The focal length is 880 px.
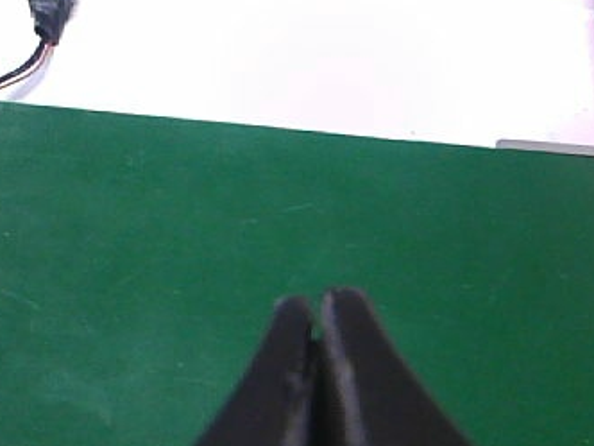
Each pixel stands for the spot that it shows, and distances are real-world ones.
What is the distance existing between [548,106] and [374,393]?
374 mm

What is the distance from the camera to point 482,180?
33.1 centimetres

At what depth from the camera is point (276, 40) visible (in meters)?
0.459

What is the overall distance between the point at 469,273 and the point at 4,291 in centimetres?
16.0

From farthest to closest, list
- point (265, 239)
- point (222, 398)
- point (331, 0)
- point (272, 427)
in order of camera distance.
1. point (331, 0)
2. point (265, 239)
3. point (222, 398)
4. point (272, 427)

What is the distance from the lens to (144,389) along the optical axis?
29.1cm

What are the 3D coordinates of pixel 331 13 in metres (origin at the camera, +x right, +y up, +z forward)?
(0.019, 0.113, 0.469)

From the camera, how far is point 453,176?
1.090 ft

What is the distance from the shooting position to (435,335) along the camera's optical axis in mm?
301

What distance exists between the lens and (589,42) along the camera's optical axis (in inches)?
18.12

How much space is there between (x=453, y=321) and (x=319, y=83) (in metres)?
0.180

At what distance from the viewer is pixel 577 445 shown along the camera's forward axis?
283 millimetres

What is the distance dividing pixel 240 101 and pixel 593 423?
0.754ft

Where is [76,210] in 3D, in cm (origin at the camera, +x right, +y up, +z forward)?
(-8.0, 0.5, 32.4)

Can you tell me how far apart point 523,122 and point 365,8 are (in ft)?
0.355

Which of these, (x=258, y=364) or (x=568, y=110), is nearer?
(x=258, y=364)

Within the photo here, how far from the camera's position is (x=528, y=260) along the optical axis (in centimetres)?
31.5

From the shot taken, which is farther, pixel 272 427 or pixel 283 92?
pixel 283 92

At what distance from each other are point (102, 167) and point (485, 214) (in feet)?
0.472

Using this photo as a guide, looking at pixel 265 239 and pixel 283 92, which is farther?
pixel 283 92

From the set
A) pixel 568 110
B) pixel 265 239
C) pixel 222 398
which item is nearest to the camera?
pixel 222 398

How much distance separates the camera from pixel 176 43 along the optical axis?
17.99 inches

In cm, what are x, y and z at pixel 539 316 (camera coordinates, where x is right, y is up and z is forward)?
(8.2, -3.1, 30.4)
